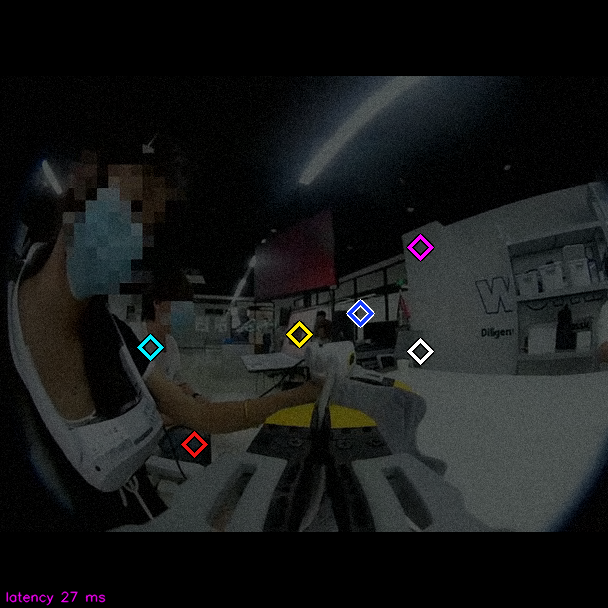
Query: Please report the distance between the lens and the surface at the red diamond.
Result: Roughly 0.51 m
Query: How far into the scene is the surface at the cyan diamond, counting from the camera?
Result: Roughly 0.54 m
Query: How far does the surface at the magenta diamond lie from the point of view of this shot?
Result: Roughly 2.72 m
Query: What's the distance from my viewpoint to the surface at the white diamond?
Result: Roughly 2.39 m
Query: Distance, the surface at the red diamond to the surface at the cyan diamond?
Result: Roughly 0.39 m
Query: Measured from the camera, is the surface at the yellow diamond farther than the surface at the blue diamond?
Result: Nope
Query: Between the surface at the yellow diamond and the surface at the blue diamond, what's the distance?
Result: Roughly 4.16 m
